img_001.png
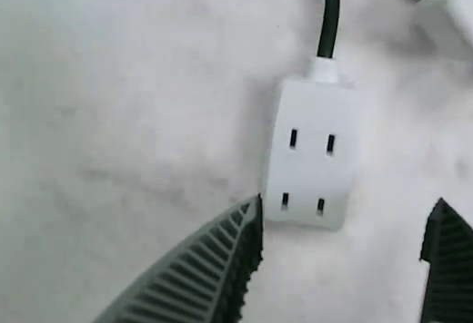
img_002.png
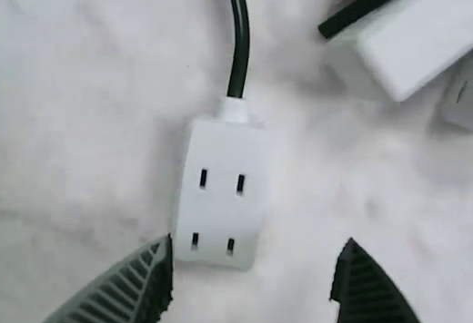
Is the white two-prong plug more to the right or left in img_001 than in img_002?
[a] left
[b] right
b
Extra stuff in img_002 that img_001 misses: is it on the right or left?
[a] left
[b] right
b
